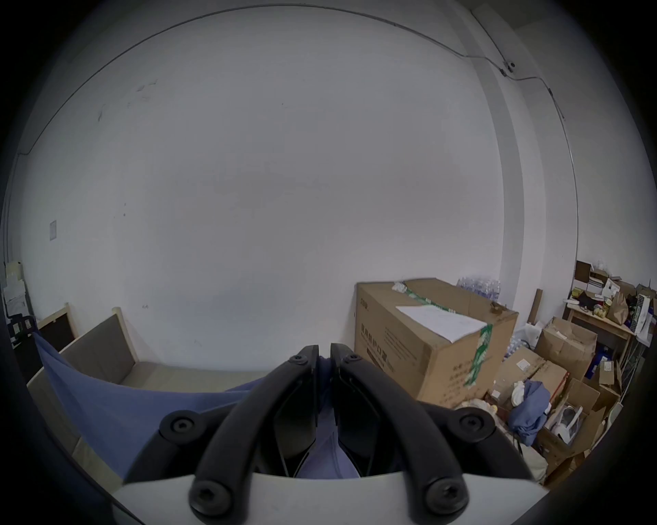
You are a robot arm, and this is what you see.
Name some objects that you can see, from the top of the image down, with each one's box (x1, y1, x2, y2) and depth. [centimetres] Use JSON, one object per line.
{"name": "large cardboard box", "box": [355, 279, 518, 407], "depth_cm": 44.7}
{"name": "white paper sheet", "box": [396, 305, 486, 342], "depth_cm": 51.4}

